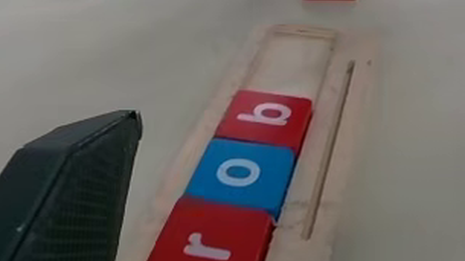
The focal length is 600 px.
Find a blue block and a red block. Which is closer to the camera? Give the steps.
Blue block: at (243, 174), depth ≈ 20.6 cm
Red block: at (208, 254), depth ≈ 17.5 cm
Comparison: 17.5 < 20.6
Closer: red block
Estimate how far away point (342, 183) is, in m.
0.218
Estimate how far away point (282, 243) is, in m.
0.191
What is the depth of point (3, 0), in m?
0.350
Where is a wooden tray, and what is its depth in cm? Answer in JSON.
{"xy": [323, 64], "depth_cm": 28.3}
